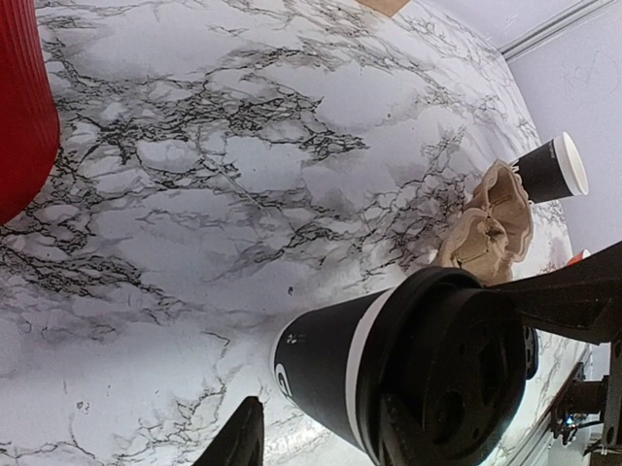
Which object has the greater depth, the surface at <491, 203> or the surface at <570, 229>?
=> surface at <570, 229>
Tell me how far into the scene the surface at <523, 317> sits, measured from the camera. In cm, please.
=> 12.3
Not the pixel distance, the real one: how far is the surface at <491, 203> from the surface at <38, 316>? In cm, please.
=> 42.8
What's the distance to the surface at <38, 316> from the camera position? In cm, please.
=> 12.6
